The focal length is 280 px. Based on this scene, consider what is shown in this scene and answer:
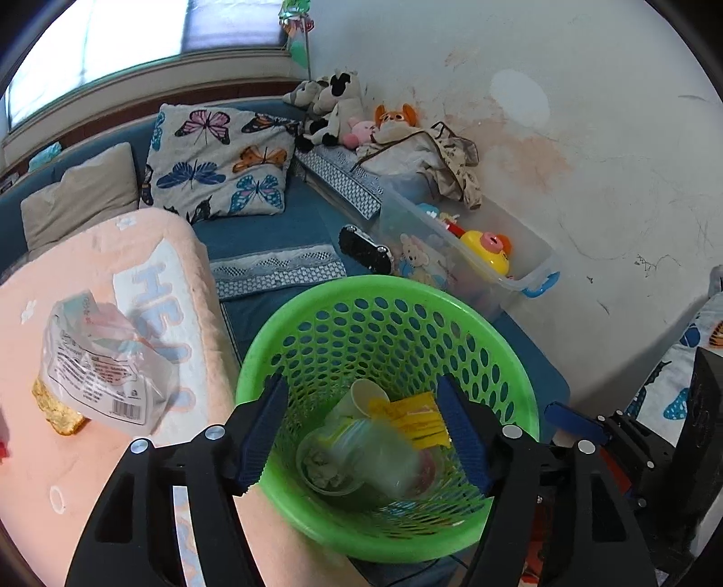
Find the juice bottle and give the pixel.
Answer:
(383, 450)

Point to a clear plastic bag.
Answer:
(99,365)

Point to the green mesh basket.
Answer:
(519, 383)

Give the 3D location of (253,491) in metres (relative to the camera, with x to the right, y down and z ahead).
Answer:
(-0.076, 0.130, 0.154)

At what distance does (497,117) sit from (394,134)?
34.2cm

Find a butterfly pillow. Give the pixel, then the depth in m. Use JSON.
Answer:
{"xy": [218, 166], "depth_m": 0.799}

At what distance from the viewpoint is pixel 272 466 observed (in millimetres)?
158

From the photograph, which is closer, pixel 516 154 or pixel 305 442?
pixel 305 442

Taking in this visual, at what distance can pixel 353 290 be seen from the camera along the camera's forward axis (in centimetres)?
28.1

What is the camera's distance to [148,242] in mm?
290

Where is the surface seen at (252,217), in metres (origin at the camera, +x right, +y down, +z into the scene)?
(-0.372, -0.306, 0.869)

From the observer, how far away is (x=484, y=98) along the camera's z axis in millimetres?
574

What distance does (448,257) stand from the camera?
57.0 cm

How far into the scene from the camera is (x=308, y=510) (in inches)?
5.57

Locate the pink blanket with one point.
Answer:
(113, 252)

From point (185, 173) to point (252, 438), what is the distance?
3.330ft

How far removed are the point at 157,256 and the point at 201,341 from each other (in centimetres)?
15.7

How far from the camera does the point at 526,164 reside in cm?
57.7

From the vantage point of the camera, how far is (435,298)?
298mm

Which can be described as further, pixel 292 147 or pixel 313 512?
pixel 292 147

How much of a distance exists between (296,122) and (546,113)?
937 mm

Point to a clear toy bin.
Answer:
(470,256)

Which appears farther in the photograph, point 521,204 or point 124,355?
point 521,204
